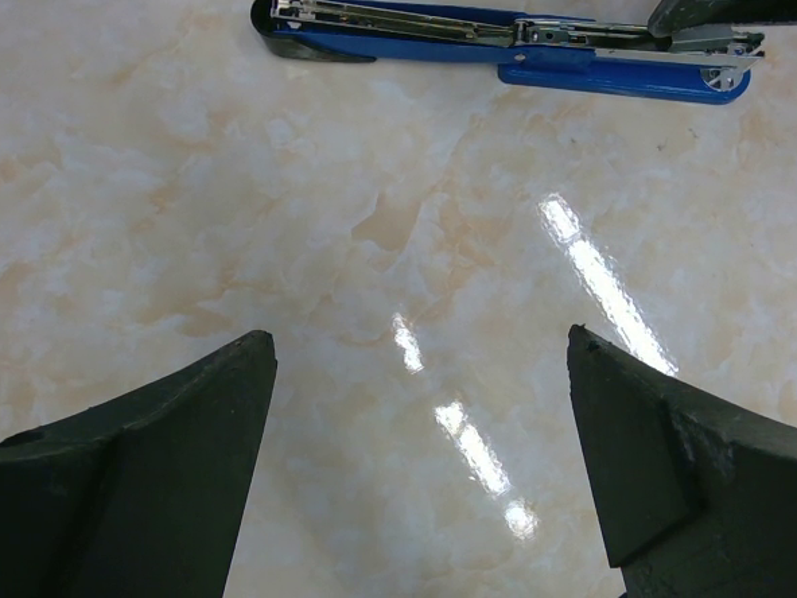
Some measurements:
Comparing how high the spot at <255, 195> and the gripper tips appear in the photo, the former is higher.
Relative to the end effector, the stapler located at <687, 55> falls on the right.
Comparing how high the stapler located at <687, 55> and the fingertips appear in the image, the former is higher.
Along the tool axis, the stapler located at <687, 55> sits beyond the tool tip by 20.2 centimetres.
